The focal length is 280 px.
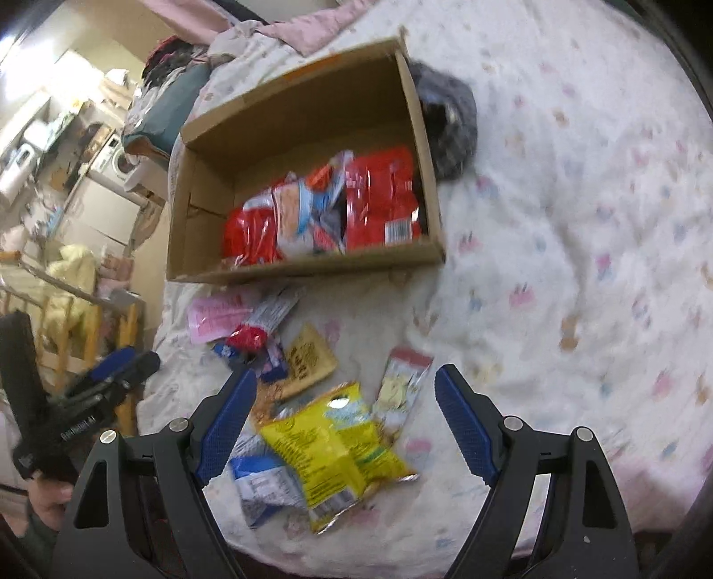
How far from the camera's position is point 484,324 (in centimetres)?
19.2

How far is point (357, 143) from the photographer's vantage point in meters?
0.284

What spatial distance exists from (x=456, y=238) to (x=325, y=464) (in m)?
0.215

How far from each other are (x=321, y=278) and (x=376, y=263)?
75 mm

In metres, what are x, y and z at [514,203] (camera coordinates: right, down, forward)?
(0.160, -0.088, 0.212)

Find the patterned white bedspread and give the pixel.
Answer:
(579, 222)

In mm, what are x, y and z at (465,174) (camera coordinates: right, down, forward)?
(125, -127, 246)

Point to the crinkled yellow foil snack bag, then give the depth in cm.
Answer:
[337,450], 16.2 cm

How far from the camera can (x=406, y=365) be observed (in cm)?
21.1

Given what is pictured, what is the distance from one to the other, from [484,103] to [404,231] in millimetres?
235

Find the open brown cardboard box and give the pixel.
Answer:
(308,267)

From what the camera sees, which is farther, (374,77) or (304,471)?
(374,77)

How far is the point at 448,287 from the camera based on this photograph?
0.711ft

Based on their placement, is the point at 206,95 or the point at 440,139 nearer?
the point at 440,139

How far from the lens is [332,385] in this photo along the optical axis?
0.771 feet

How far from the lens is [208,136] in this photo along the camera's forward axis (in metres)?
0.265

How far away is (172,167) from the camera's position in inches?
18.33

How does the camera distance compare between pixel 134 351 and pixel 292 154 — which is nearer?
pixel 134 351

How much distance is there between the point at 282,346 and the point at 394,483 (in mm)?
164

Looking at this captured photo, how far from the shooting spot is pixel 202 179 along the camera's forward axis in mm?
303
